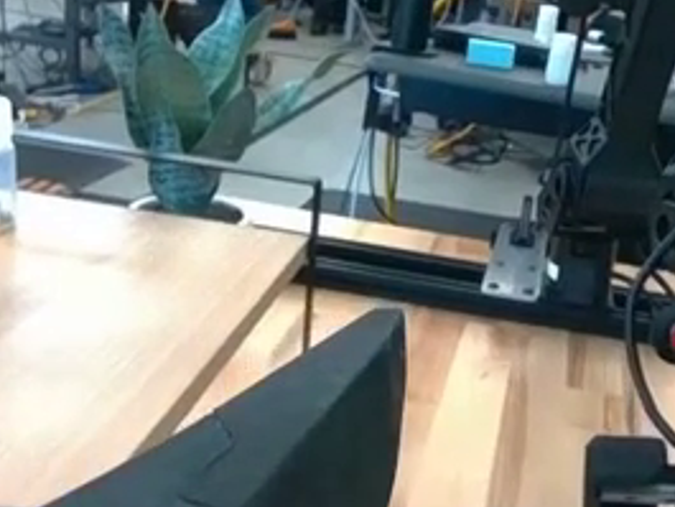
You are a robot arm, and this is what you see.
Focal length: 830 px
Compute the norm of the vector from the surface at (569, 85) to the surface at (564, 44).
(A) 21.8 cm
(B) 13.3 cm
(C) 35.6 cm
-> B
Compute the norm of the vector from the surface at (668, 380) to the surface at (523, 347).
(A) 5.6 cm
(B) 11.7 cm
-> B
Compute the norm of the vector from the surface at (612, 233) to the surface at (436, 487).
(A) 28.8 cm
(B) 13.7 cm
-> A
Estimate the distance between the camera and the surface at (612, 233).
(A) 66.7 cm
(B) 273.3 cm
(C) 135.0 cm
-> A
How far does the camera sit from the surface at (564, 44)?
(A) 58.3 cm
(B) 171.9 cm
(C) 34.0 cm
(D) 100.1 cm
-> D
